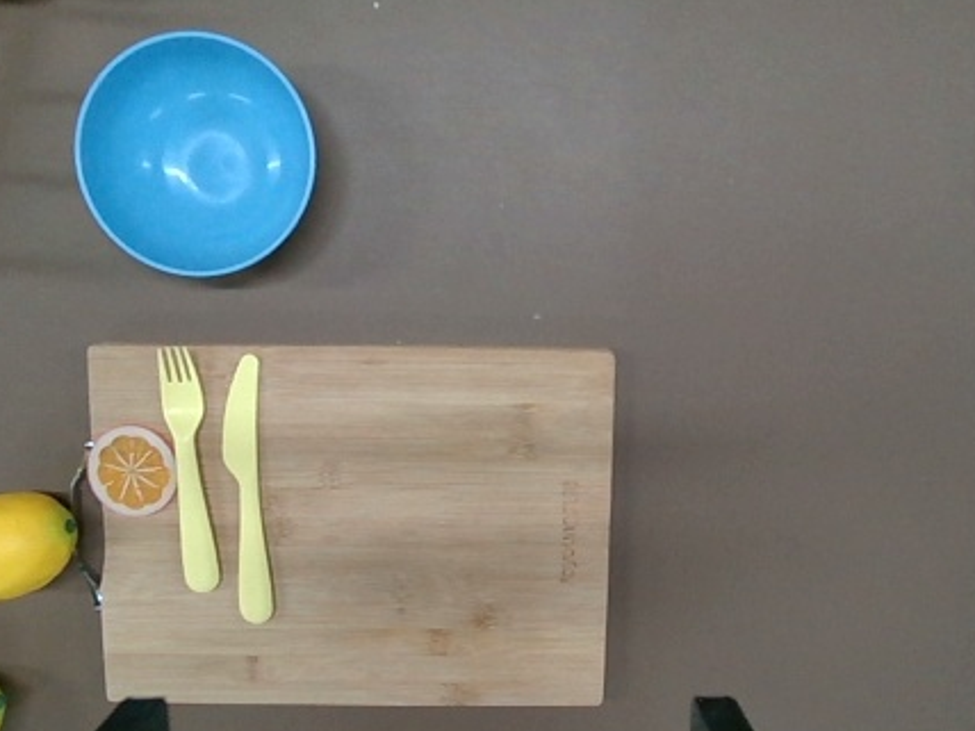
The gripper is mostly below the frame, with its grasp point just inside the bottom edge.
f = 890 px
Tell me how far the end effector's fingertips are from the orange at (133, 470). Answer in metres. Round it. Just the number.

0.45

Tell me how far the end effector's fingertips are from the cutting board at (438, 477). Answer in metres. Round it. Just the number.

0.40

